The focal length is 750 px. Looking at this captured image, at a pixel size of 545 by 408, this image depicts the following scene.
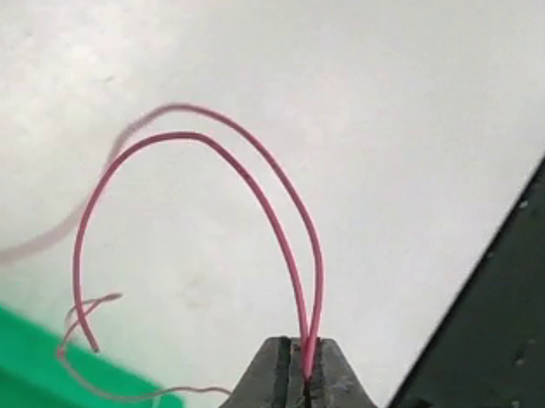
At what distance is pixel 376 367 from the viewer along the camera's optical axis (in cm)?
43.4

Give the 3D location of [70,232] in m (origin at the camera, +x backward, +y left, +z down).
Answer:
(-0.356, 0.096, 0.015)

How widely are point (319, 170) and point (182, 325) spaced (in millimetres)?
111

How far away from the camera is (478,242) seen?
1.491 feet

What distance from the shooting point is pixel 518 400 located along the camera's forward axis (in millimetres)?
481

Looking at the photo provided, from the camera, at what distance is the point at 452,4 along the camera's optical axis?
43.1 centimetres

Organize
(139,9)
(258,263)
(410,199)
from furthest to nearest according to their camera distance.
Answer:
(410,199), (258,263), (139,9)

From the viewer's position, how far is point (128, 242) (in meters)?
0.37

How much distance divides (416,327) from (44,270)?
21.8 centimetres

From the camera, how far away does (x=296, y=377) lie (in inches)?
4.44

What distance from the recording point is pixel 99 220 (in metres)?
0.36

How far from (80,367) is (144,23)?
0.16 meters

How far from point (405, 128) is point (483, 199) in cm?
7.2

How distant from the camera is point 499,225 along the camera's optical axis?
46.1cm

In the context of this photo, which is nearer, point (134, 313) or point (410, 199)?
point (134, 313)

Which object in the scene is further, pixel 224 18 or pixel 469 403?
pixel 469 403

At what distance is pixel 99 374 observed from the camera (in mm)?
329

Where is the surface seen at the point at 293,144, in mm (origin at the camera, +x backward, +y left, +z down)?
(-399, -11, -30)

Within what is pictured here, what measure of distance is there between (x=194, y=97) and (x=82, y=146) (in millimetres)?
60

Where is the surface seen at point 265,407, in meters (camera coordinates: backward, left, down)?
(-0.099, 0.001, 0.028)

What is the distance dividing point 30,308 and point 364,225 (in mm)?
184

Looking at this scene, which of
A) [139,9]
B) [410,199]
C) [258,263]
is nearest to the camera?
[139,9]

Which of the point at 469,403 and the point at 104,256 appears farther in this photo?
the point at 469,403
